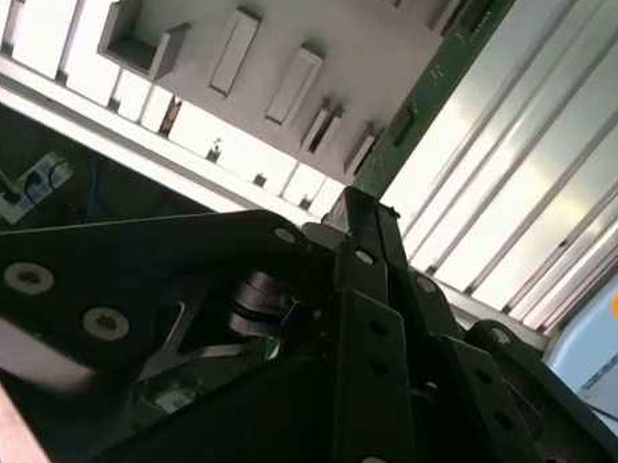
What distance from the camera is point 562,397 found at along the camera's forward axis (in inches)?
4.23

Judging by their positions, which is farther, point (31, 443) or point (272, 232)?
point (272, 232)

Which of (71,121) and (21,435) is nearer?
(21,435)

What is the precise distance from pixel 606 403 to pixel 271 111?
0.384 metres

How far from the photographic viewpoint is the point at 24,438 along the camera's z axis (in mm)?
68

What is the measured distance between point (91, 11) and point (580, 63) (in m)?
0.334

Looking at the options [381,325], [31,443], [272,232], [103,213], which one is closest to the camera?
[31,443]

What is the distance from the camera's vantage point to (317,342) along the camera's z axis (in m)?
0.098

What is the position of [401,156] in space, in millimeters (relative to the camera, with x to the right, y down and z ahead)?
(30, -24, 170)

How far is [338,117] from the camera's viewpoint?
35.6 centimetres

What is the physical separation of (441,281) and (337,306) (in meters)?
0.362

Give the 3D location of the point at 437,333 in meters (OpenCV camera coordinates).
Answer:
(0.027, 0.022, 0.111)

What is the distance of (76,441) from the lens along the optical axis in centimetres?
6.9

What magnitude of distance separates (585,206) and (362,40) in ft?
0.703

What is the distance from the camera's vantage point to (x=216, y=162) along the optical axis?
1.349 ft

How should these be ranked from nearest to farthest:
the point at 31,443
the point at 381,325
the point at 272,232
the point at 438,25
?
the point at 31,443, the point at 381,325, the point at 272,232, the point at 438,25

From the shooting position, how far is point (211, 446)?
2.62 inches

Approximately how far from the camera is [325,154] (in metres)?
0.391

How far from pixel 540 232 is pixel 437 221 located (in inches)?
3.25

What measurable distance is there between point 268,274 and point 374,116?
28.5 cm

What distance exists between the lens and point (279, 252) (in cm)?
11.2

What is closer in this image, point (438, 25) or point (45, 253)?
point (45, 253)

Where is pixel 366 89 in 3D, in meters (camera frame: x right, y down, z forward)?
(0.040, -0.098, 0.368)
